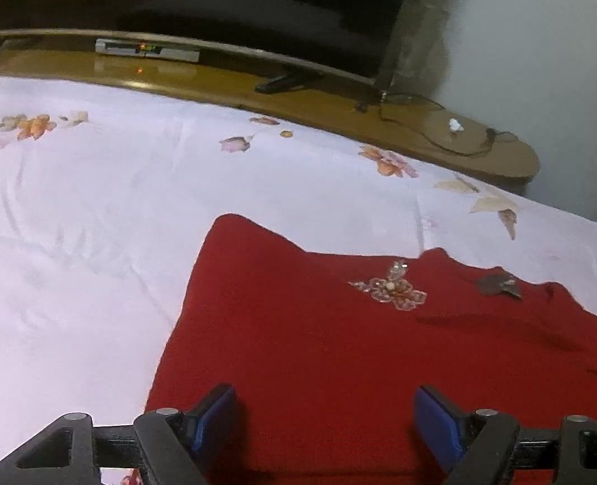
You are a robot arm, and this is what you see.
[request] Kindly provide the distance between point 237,128 and point 554,175. Report lengths in inches.
[reply] About 43.6 inches apart.
[request] For my depth test, please say which of point 554,175 and point 552,41 is the farther object.
[reply] Point 554,175, I'd say.
[request] Is point 17,332 nearer the camera than point 442,176, or is it the reverse?
[reply] Point 17,332 sits closer.
[request] What is the distance between point 552,41 and point 595,297, measured point to point, in inches?
[reply] Around 36.0 inches.
[request] Give me the range from the camera to point 87,13. Report lengths in inches.
[reply] Maybe 31.0 inches.
